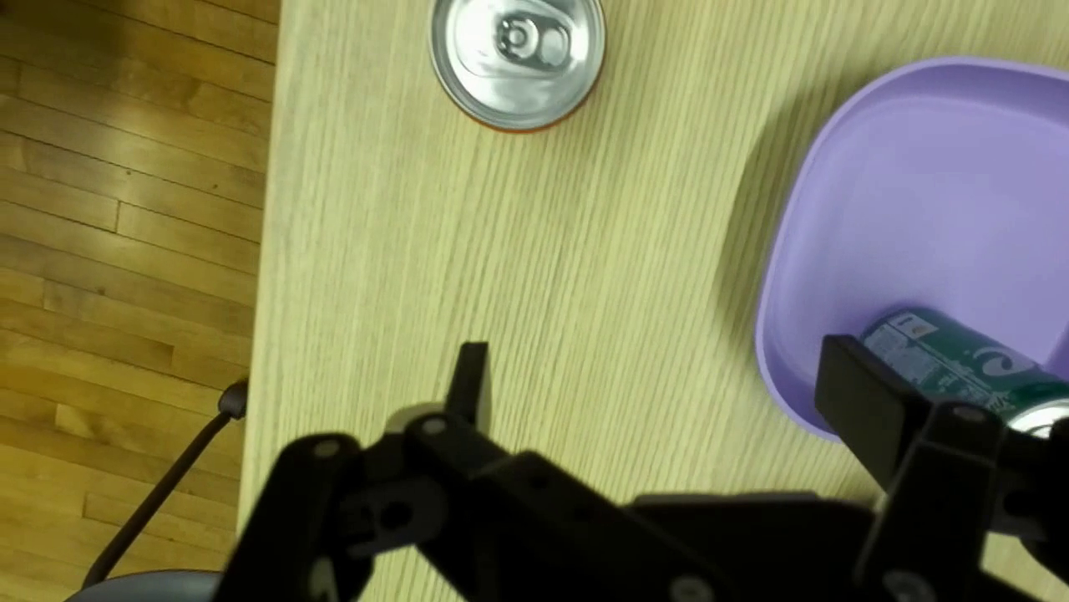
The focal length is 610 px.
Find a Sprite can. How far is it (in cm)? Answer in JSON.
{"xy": [960, 355], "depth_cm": 25.2}
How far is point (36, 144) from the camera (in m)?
1.021
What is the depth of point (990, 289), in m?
0.310
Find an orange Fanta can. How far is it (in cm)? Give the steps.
Pixel: (518, 62)
Endpoints: (433, 66), (600, 66)
Apparent span = 600 − 433 = 167 px
True span ≈ 5.3 cm
Depth = focal length × true span / apparent span = 610 × 5.3 / 167 = 19.4 cm
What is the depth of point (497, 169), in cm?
29.9
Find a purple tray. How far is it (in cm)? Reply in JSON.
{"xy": [960, 201], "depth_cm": 29.8}
